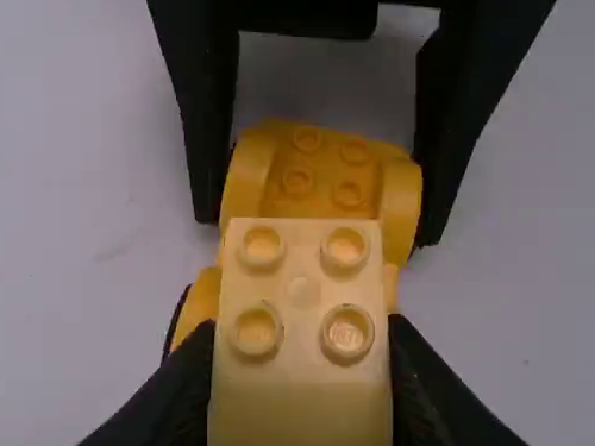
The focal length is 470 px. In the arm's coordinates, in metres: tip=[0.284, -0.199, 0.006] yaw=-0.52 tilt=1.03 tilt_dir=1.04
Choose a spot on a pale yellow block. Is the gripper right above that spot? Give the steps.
Pale yellow block: at (302, 295)
Spot straight below the gripper: (303, 343)
Gap right in the picture: about 0.000 m
Gap up in the picture: about 0.007 m
Picture right, in the arm's axes = (cos(yaw), sin(yaw)) = (cos(-0.52), sin(-0.52)) = (0.868, -0.497)
Picture up, in the arm's axes = (-sin(yaw), cos(yaw)) = (0.497, 0.868)
Move = gap right * picture right + gap up * picture up = 0.000 * (0.868, -0.497) + 0.007 * (0.497, 0.868) = (0.003, 0.006) m
Target = tip + move = (0.284, -0.199) + (0.003, 0.006) = (0.287, -0.193) m
Distance to move = sqrt(0.003^2 + 0.006^2) = 0.007 m
Lined up (within 0.02 m)? 0.007 < 0.02, so yes
